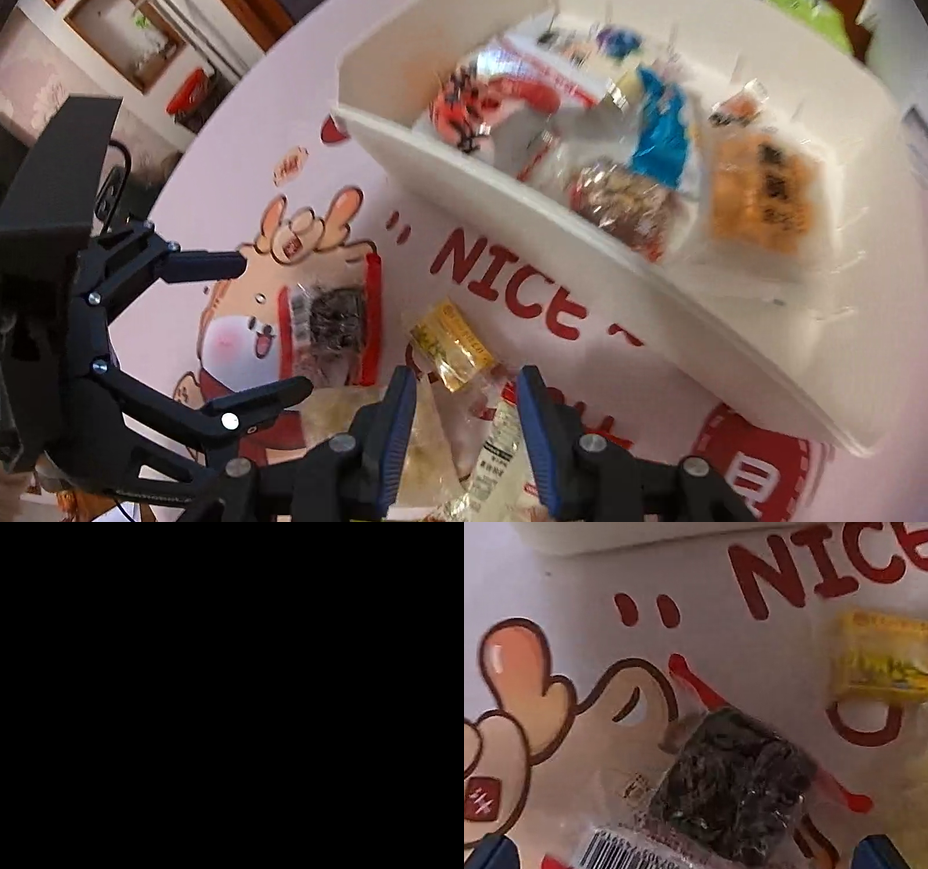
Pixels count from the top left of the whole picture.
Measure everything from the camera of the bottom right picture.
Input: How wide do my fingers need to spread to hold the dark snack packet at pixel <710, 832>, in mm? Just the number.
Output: 40
